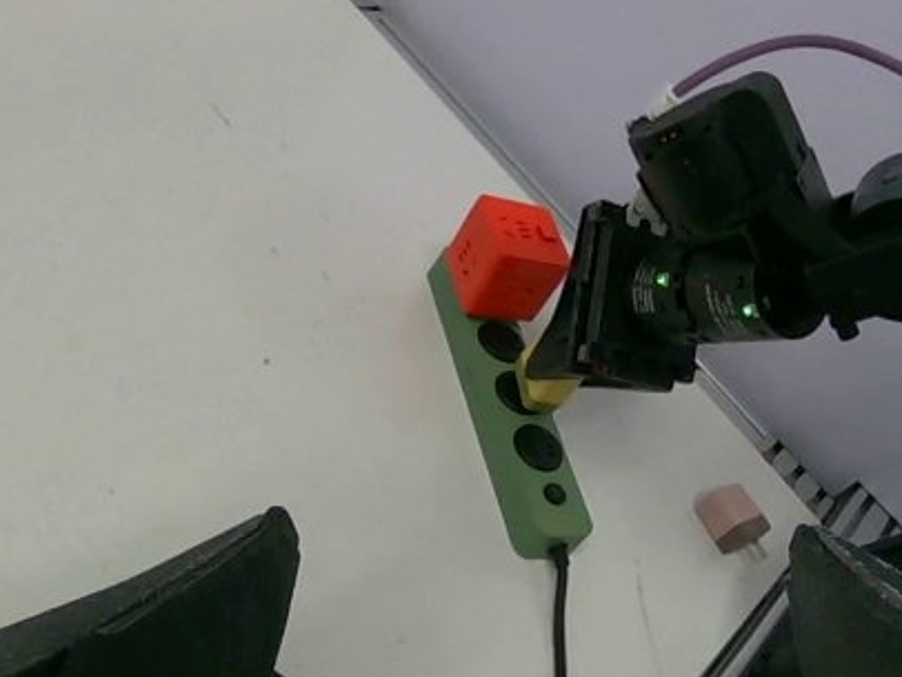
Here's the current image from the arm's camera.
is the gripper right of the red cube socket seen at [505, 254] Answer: Yes.
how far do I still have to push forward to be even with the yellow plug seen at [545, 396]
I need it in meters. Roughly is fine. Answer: The yellow plug seen at [545, 396] is 0.30 m ahead.
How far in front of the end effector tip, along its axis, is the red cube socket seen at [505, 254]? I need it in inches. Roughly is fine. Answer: Something like 15 in.
